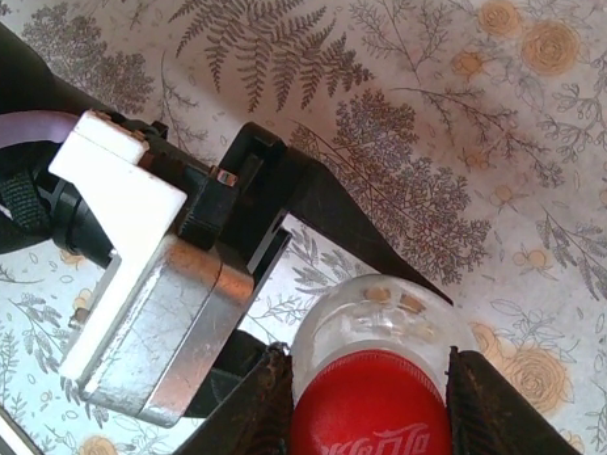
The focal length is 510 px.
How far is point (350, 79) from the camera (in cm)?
35.6
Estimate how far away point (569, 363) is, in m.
0.319
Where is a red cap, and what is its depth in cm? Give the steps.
Location: (371, 432)
Edges: (291, 434), (450, 434)
Size in pixels = 450 − 291 = 159 px
Actual size ≈ 2.7 cm
Distance = focal length × actual size ÷ size in pixels = 510 × 2.7 ÷ 159 = 8.7 cm
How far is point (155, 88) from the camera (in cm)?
37.0
